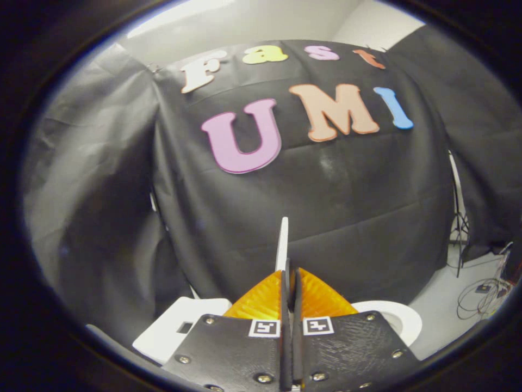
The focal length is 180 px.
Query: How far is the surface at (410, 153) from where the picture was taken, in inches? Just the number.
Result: 24.4
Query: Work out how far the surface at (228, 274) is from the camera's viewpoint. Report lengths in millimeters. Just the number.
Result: 681
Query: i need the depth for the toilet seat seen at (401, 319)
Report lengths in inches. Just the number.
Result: 9.4
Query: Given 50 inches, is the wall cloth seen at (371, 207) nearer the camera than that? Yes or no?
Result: yes
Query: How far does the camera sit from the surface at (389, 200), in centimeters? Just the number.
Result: 62.4
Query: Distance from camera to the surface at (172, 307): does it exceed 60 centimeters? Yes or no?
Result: no
